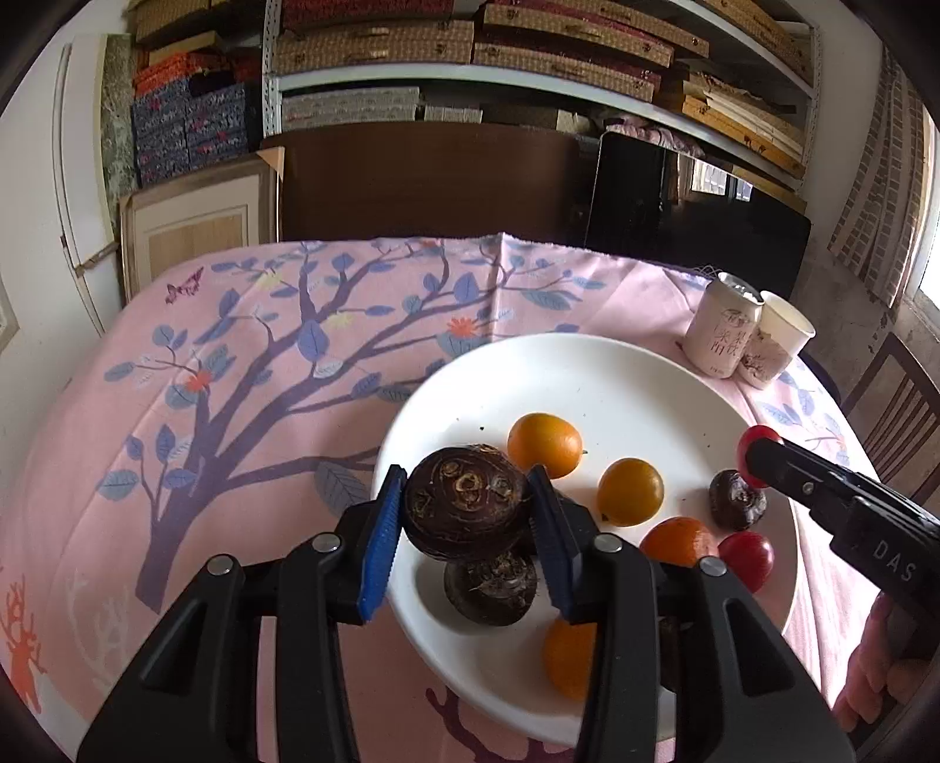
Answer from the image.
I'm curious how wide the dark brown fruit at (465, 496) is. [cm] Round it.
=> ~4 cm
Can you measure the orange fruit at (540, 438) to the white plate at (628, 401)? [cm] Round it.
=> ~11 cm
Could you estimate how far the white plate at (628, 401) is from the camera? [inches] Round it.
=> ~10 in
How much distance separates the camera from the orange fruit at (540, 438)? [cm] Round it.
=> ~18 cm
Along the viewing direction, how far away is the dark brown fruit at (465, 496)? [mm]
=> ~103 mm
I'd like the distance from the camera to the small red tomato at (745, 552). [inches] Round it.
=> ~5 in
